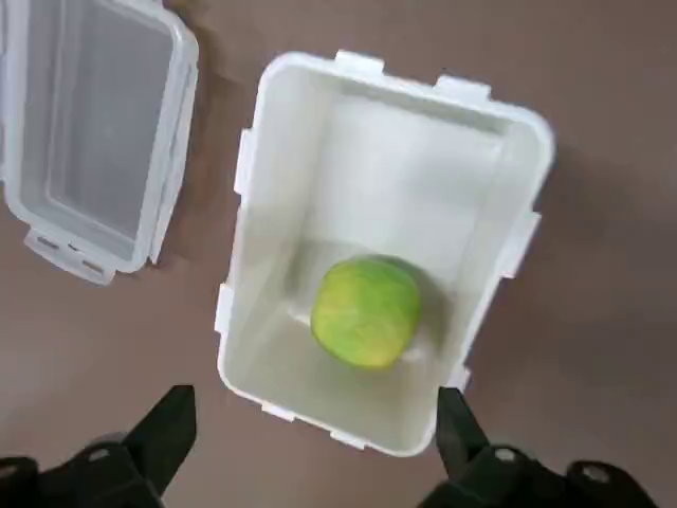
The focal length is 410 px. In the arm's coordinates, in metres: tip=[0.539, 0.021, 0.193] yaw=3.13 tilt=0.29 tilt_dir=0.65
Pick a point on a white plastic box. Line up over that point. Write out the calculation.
White plastic box: at (361, 161)
Where the gripper would land: (378, 273)
Error right in the picture ≈ -0.022 m
Error up in the picture ≈ 0.074 m
Picture right, in the arm's axes = (cos(yaw), sin(yaw)) = (cos(3.13), sin(3.13)) = (-1.000, 0.012)
Picture up, in the arm's axes = (-sin(yaw), cos(yaw)) = (-0.012, -1.000)
Move = error right × picture right + error up × picture up = -0.022 × (-1.000, 0.012) + 0.074 × (-0.012, -1.000) = (0.021, -0.074) m
Goal = tip + move = (0.539, 0.021) + (0.021, -0.074) = (0.560, -0.053) m
Length of the move = √(0.021² + (-0.074)²) = 0.077 m
Lined up already (within 0.02 m)? 0.077 ≥ 0.02, so no
